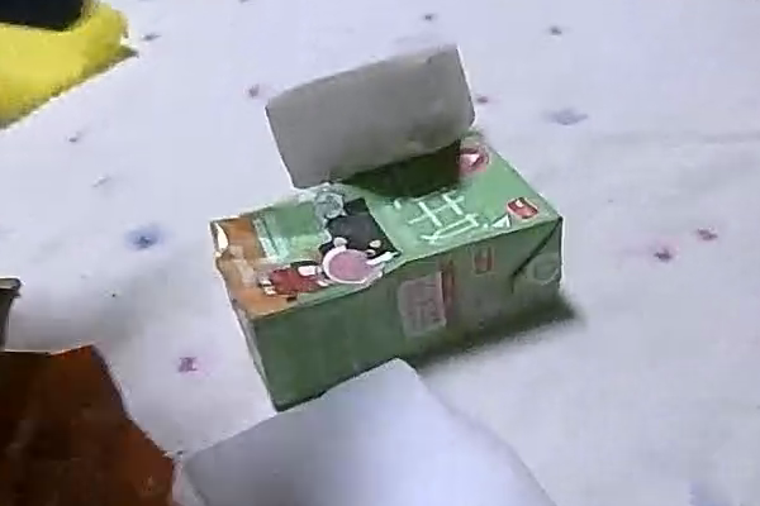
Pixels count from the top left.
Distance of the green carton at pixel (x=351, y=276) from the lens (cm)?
approx. 19.5 cm
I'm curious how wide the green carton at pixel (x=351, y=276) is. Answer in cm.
approx. 5.4 cm
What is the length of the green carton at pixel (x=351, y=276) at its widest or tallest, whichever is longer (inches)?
approx. 3.4 in
